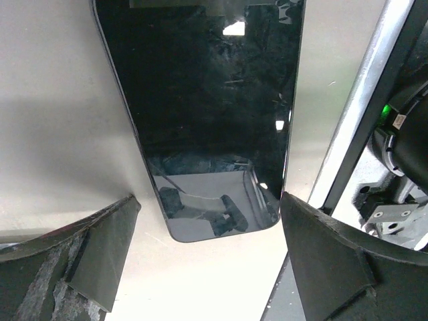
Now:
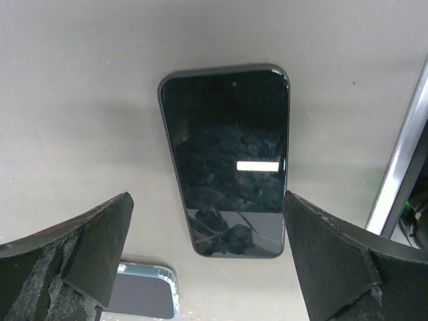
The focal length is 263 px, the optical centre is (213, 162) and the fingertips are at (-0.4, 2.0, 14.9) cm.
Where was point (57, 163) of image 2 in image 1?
out of view
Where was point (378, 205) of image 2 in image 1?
[345, 121]
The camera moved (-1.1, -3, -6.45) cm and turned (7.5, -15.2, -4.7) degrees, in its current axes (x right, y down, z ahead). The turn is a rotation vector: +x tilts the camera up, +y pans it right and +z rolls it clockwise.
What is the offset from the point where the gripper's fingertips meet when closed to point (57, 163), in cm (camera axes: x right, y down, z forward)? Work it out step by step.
Same point in image 1: out of view, so can't triangulate
Depth ≈ 18.9 cm
Right of the camera ≈ -11.4 cm
Down from the camera ≈ 0.1 cm
Offset = (right, down, depth) − fingertips = (-11.4, 0.1, 18.9) − (-0.4, 2.0, 14.9) = (-11.0, -1.9, 4.0) cm
Between the fingers? no
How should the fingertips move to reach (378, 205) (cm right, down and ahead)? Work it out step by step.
Same point in image 1: (345, 121)
Lens distortion: small
With the camera's turn undone = (345, 121) rotated by (-7.5, 15.2, 4.7) degrees = (449, 167)
Parallax in x = 449 − 378 = 71 px
Pixels from centre = 449 − 213 = 236 px
Depth = (focal length × move right − pixels from centre × move ahead) ÷ parallax = (263 × (-1.1) − 236 × (-6.45)) ÷ 71 = (-289.3 − (-1522.2)) ÷ 71 = 1232.9 ÷ 71 = 17.4 cm
Right of the camera ≈ 11.1 cm
Down from the camera ≈ 2.9 cm
Offset = (right, down, depth) − fingertips = (11.1, 2.9, 17.4) − (-0.4, 2.0, 14.9) = (11.5, 0.9, 2.5) cm
Between the fingers? no
